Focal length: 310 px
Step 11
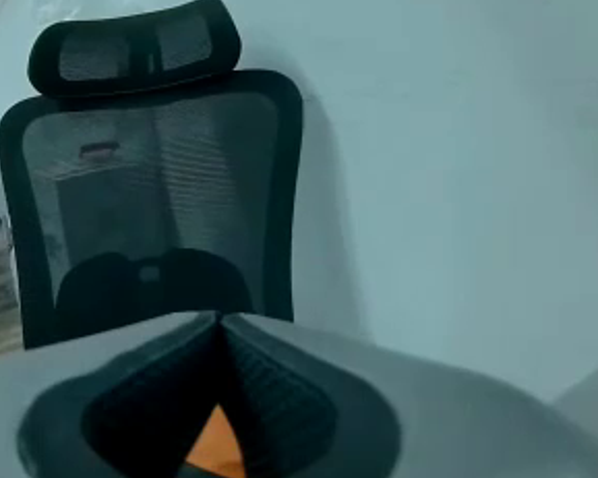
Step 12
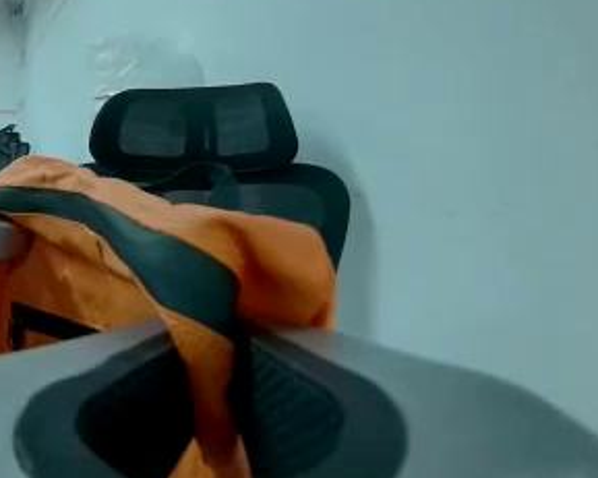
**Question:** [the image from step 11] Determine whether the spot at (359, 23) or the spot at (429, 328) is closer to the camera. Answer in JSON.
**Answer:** {"estimate": "spot at (359, 23)"}

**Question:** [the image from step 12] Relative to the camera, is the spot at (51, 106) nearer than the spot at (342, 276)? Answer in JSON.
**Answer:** {"estimate": false}

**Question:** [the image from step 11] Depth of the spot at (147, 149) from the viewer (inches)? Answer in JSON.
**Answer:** {"estimate_in": 17.7}

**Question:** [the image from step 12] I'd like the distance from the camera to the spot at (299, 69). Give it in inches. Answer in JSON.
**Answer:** {"estimate_in": 23.0}

